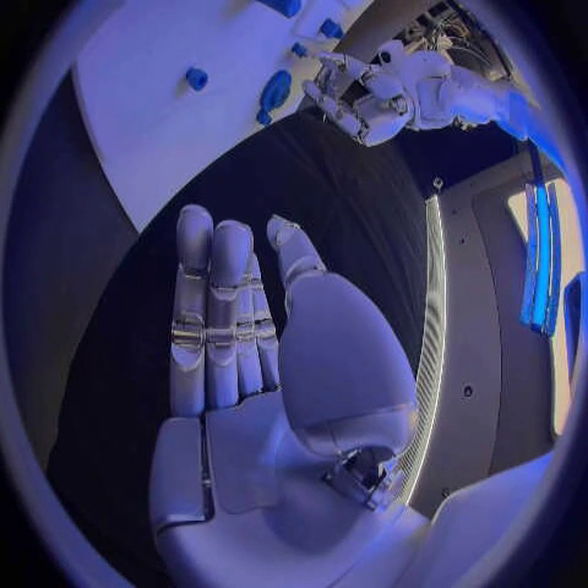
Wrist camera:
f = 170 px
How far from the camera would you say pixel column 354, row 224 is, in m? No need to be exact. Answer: 0.92
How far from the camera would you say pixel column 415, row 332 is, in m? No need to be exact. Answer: 1.41
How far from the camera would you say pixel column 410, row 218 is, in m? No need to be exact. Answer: 1.64
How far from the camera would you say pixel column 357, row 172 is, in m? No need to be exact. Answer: 1.01
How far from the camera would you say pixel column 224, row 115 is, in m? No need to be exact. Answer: 0.15
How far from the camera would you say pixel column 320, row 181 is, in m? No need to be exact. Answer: 0.77
